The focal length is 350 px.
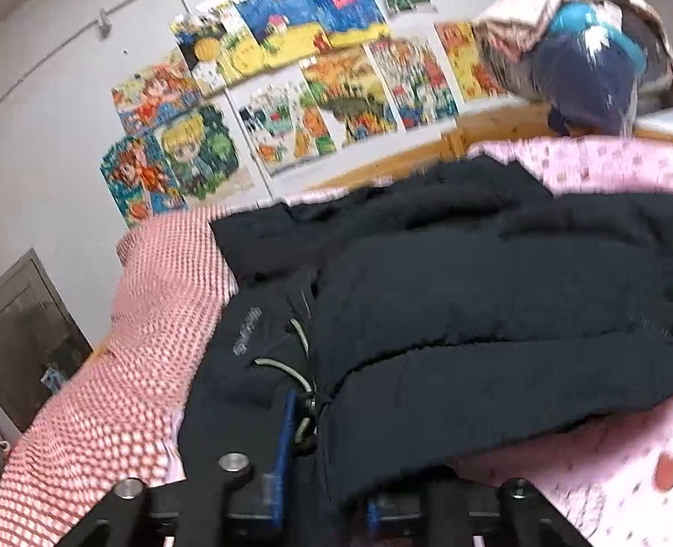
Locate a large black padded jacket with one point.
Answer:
[469,309]

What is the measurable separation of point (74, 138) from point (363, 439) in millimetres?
1434

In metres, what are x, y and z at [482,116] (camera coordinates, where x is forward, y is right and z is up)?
(1.030, 0.496, 0.544)

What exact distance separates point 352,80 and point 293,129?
28.1cm

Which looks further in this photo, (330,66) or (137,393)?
(330,66)

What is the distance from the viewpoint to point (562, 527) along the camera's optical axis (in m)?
0.046

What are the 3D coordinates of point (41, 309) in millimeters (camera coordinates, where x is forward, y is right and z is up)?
(1105, -1275, -121)

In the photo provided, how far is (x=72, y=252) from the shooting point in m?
1.083

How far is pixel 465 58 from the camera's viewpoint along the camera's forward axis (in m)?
1.160

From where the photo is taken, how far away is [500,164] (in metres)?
0.517

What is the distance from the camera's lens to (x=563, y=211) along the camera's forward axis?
228 millimetres

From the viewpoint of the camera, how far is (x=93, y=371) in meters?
0.297

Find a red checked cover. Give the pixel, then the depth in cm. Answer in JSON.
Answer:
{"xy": [131, 366], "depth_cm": 27.9}

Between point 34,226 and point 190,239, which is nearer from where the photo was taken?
point 190,239

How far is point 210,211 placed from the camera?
0.620m

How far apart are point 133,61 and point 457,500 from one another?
1.420 m

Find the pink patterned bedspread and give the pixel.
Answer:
(667, 479)

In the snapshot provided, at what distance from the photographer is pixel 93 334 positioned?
46.95 inches

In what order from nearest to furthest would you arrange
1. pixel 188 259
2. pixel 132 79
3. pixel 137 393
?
pixel 137 393, pixel 188 259, pixel 132 79
